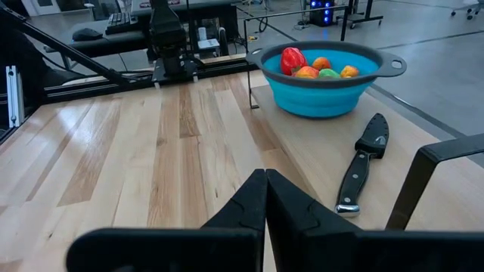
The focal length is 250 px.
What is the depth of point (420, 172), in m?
0.12
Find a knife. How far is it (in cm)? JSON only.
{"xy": [370, 146], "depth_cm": 30.6}
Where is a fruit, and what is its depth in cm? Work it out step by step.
Position in the image: (293, 60)
Opposite edges: (281, 66), (302, 54)
Size in the image = √((302 − 281)² + (66 − 54)²) = 24 px
Real size ≈ 4.2 cm
Distance from the camera = focal length × real size / size in the image = 250 × 4.2 / 24 = 43.8 cm
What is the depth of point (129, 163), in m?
0.42
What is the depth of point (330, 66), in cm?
45.7
